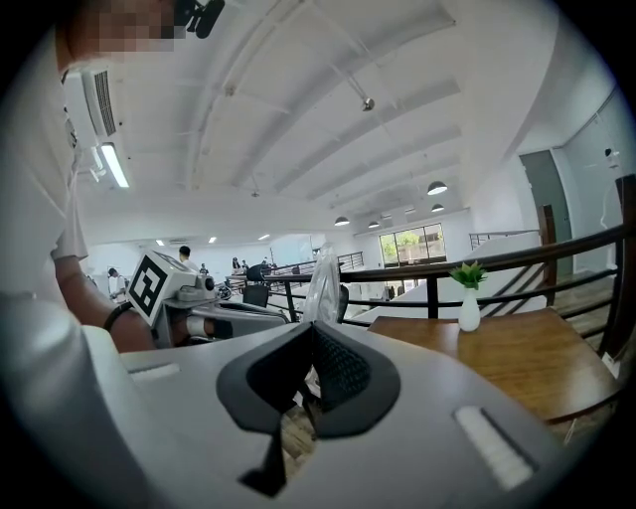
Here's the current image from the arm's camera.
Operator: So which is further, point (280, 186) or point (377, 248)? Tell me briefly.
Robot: point (377, 248)
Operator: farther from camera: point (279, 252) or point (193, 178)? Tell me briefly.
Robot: Point (279, 252), by depth.
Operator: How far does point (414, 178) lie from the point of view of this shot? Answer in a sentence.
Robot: Point (414, 178) sits about 4.60 metres away.
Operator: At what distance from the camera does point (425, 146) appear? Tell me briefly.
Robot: Close to 3.17 metres.
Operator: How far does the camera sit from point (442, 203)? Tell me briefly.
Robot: Somewhere near 5.04 metres.
